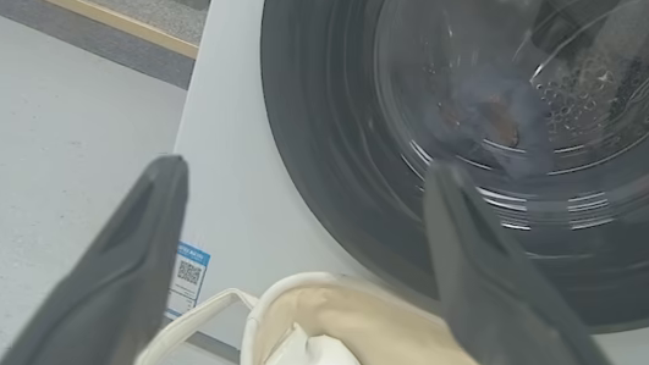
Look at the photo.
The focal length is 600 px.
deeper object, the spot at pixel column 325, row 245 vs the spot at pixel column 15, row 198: The spot at pixel column 15, row 198
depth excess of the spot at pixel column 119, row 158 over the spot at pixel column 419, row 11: 531mm
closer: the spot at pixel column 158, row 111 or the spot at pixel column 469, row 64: The spot at pixel column 469, row 64
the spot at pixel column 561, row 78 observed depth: 581mm
